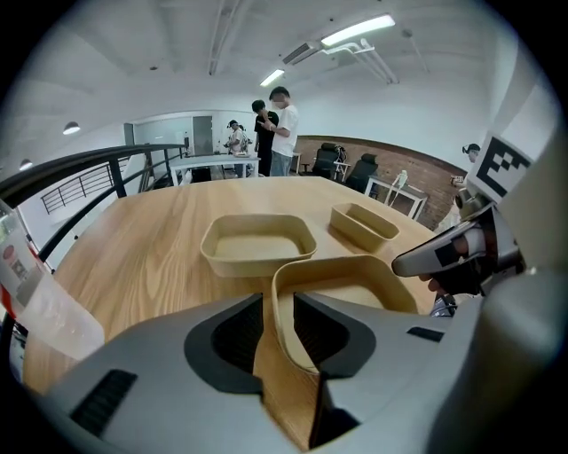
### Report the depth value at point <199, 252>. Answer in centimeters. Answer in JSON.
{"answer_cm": 20.8}

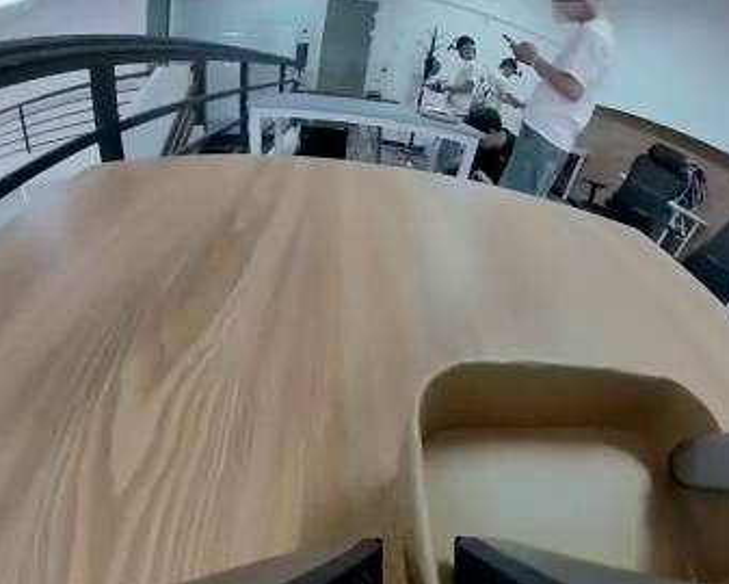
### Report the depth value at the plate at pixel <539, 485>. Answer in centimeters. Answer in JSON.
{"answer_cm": 10.7}

